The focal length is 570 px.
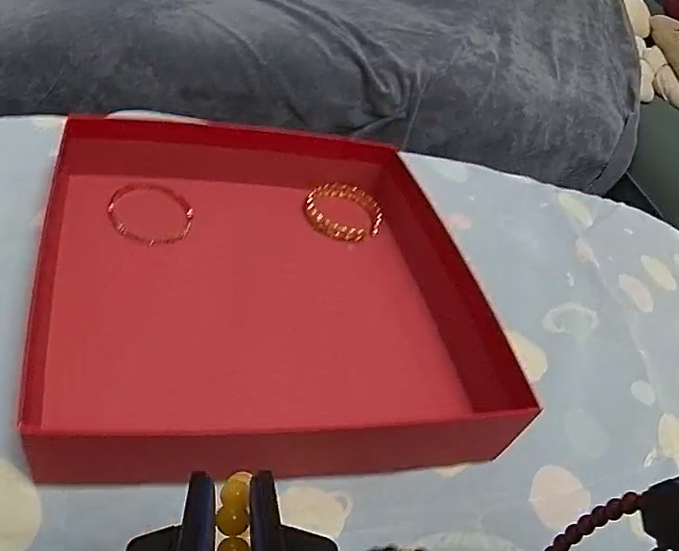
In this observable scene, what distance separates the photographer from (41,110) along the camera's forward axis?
0.741 metres

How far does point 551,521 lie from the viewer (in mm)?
284

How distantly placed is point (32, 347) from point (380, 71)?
0.822 m

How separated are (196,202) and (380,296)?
0.140 meters

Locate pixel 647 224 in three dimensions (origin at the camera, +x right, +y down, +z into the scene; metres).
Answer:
(0.388, -0.072, 0.642)

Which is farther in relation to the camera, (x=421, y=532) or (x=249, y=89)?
(x=249, y=89)

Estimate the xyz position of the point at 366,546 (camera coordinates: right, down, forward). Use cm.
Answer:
(1.6, 12.3, 24.2)

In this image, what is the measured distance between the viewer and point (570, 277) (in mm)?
476

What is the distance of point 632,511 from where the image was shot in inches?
6.21

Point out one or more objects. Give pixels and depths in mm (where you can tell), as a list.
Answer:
- gold bracelet (344, 212)
- red tray (277, 349): 311 mm
- thin red bangle (152, 215)

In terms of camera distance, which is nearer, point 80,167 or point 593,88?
point 80,167

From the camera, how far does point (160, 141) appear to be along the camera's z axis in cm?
37.2

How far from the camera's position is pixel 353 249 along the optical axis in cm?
39.9

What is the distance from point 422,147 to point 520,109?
22.5cm

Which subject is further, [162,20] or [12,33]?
[162,20]

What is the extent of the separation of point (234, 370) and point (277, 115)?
67.8 centimetres

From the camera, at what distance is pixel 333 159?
1.383ft

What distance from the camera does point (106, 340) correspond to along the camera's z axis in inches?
10.93
